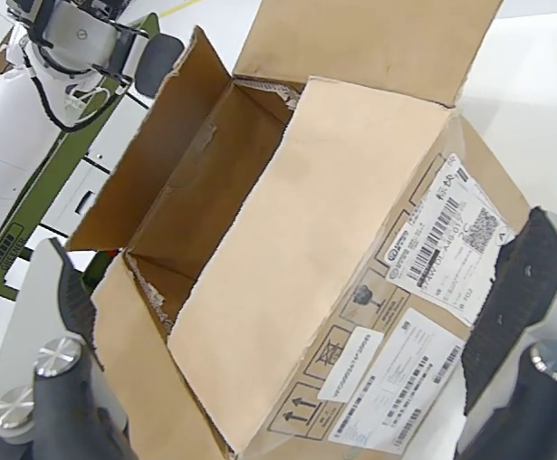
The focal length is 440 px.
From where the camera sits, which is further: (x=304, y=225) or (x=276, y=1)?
(x=276, y=1)

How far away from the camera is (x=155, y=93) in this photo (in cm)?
39.1

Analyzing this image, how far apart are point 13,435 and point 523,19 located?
1.721ft

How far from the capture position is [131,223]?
1.595 feet

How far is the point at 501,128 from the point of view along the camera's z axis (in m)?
0.388

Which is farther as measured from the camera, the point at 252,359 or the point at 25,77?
the point at 25,77

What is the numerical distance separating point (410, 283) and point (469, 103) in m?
0.262

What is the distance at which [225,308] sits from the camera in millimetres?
297

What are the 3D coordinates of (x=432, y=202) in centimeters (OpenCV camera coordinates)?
(8.9, -1.6, 24.7)

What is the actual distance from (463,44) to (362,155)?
0.085m

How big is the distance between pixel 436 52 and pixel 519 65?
0.217 metres

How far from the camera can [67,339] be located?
8.7 centimetres

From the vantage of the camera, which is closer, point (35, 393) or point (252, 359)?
point (35, 393)

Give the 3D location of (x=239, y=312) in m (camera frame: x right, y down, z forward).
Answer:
(-0.027, 0.054, 0.287)

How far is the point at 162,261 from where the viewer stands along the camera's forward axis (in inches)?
19.84

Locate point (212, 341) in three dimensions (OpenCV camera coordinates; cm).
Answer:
(-4.6, 7.5, 29.5)

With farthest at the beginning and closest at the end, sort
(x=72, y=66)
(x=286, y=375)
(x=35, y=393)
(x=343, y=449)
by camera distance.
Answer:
(x=72, y=66), (x=343, y=449), (x=286, y=375), (x=35, y=393)

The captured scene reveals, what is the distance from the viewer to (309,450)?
10.29 inches

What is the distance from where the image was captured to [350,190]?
0.851ft

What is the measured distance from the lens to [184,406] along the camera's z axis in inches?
11.41

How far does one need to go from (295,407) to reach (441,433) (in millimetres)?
145

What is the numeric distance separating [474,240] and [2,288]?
98.0 centimetres

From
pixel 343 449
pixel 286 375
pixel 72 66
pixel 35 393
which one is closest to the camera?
pixel 35 393
